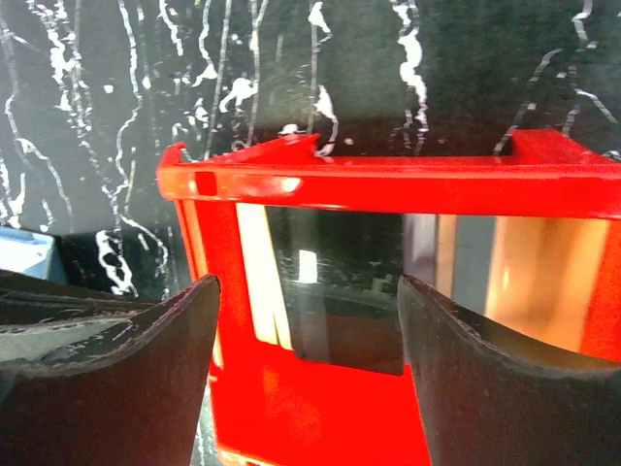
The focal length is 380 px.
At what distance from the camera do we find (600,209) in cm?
7.5

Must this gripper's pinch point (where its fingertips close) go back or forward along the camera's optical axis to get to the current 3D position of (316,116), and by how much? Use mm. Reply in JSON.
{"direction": "forward", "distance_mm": 19}

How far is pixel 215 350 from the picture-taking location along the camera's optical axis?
17.3 cm

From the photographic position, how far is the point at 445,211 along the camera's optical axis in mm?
87

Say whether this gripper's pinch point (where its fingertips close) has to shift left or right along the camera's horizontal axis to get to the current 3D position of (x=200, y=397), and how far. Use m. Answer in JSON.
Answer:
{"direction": "left", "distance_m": 0.035}

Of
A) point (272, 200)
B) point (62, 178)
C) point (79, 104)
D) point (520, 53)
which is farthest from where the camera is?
point (62, 178)

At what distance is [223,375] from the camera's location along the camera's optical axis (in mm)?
180

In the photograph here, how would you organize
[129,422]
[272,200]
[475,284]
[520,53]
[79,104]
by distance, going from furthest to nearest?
1. [79,104]
2. [475,284]
3. [520,53]
4. [272,200]
5. [129,422]

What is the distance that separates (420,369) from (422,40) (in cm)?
11.9

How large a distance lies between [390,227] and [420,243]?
14 millimetres

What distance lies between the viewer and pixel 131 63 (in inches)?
7.59

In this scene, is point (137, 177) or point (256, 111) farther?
point (137, 177)

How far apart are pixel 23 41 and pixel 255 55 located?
14.8cm

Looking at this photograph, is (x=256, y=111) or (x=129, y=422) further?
(x=256, y=111)

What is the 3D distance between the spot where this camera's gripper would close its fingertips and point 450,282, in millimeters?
62

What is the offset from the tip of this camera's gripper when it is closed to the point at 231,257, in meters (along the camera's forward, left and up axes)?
(0.023, 0.036, 0.010)

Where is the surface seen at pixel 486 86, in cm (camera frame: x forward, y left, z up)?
(14.1, -6.4, 5.6)

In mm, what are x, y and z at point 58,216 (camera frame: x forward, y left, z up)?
(257, 174, 14)

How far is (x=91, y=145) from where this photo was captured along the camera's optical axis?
22.3cm

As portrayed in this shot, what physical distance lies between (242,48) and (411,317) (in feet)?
0.447

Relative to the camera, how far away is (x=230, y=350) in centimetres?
18.2

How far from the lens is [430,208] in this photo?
0.288 ft

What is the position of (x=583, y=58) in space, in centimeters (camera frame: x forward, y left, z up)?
(12.8, -9.2, 6.1)

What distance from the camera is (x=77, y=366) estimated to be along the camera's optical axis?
0.064 meters

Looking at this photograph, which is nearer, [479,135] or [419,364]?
[419,364]

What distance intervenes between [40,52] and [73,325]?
163 mm

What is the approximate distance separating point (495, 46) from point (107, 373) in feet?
0.506
